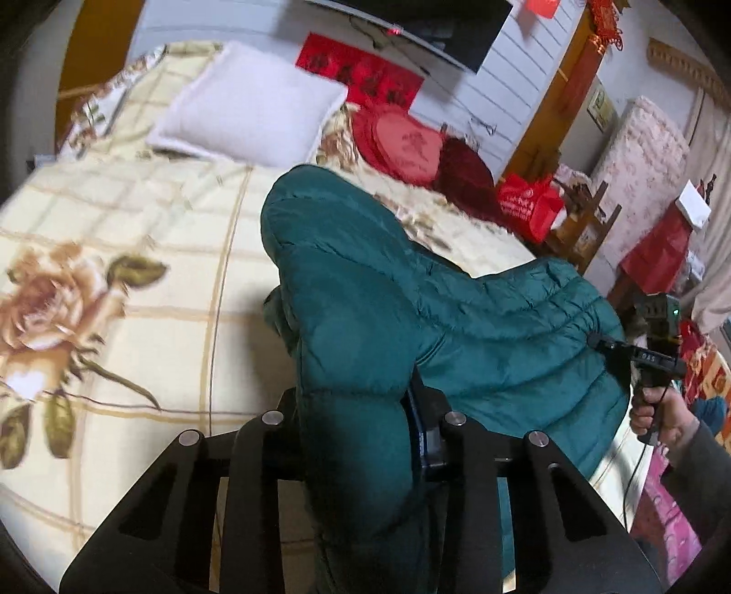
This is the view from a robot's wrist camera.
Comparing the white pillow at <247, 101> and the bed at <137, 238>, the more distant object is the white pillow.
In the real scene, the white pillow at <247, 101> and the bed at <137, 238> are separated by 42.6 centimetres, point to point.
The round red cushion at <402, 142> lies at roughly 89.9 centimetres from the camera.
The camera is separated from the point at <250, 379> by 19.9 centimetres.
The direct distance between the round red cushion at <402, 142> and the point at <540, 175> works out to 90.5 centimetres.
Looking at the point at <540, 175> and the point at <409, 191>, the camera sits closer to the point at <409, 191>.
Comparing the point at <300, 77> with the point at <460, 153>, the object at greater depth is the point at <460, 153>.
